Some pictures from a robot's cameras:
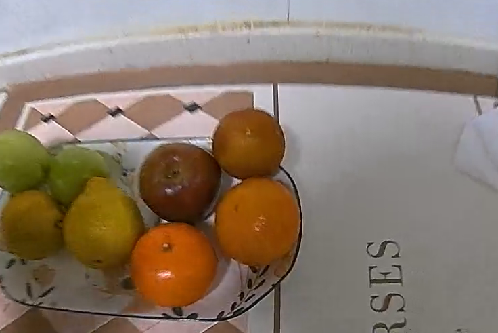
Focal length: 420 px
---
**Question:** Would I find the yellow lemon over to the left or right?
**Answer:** left

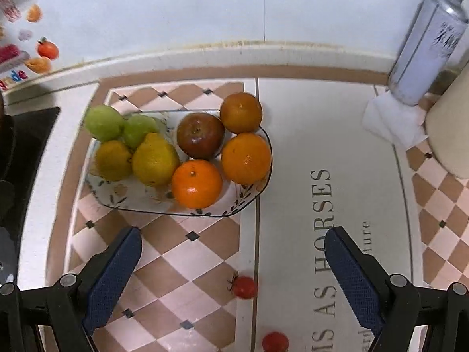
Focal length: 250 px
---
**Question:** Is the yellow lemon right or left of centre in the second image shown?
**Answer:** left

